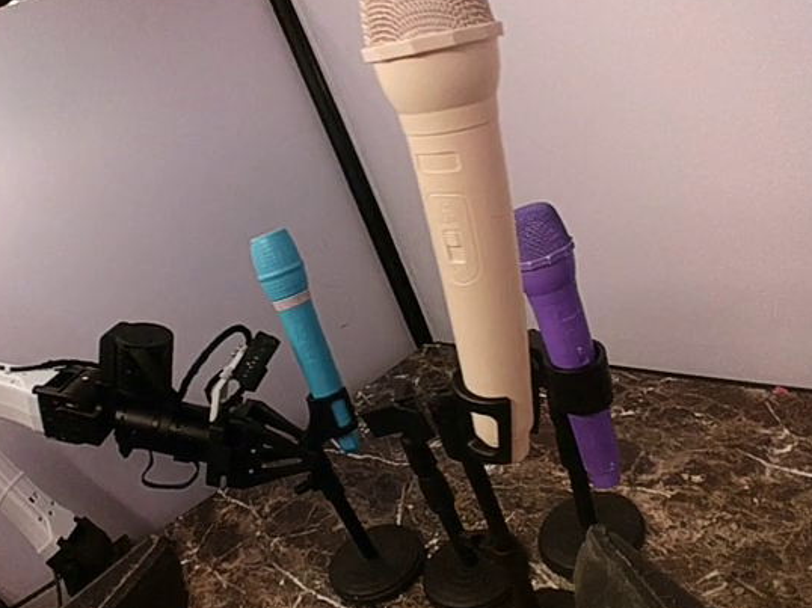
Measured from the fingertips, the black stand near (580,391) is 283 mm away.
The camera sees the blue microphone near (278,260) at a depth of 445 mm.
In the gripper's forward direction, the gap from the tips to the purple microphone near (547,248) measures 236 mm.
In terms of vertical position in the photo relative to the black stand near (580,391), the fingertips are further down.
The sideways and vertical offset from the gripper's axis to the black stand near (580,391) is 138 mm to the right and 113 mm down.
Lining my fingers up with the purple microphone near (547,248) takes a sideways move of 103 mm to the right.
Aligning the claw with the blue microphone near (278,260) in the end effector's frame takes 91 mm to the left and 68 mm down.
